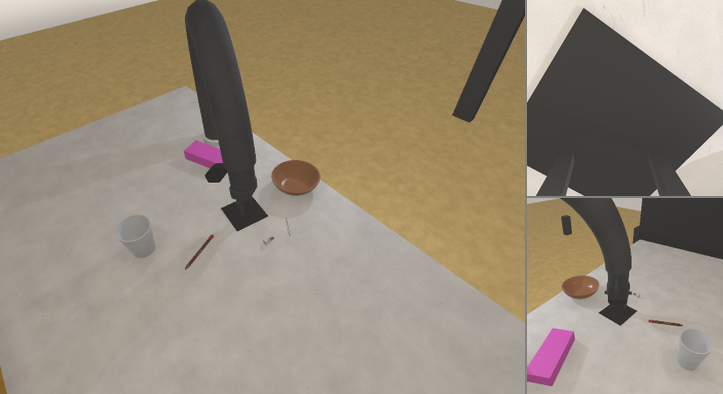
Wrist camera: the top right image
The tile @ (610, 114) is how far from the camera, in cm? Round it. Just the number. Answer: 11
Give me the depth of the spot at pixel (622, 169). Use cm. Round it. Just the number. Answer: 12
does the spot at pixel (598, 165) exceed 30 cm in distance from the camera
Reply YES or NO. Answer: NO
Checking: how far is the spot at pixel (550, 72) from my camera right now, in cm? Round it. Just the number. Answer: 10
